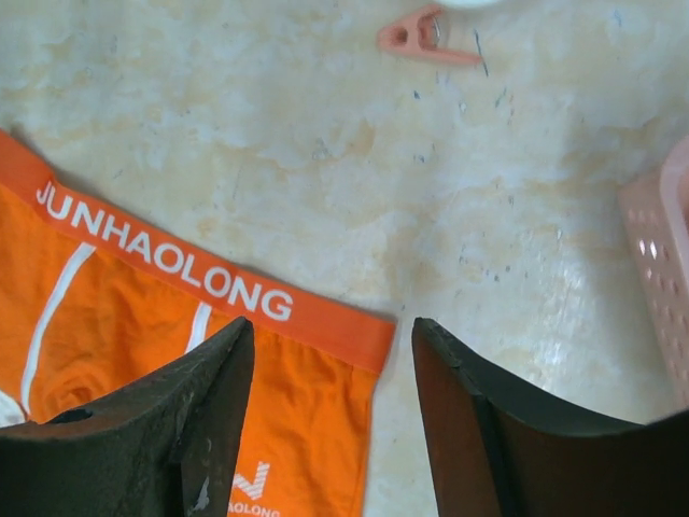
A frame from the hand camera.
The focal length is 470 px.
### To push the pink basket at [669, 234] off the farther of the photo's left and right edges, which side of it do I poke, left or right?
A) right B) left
A) right

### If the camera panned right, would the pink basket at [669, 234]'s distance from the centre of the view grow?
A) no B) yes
A) no

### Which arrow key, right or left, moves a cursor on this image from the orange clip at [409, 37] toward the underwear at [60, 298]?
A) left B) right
A) left

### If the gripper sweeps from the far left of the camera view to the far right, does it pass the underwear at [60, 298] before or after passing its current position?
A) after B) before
B) before

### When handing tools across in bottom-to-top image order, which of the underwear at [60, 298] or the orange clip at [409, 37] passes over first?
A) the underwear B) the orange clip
A) the underwear

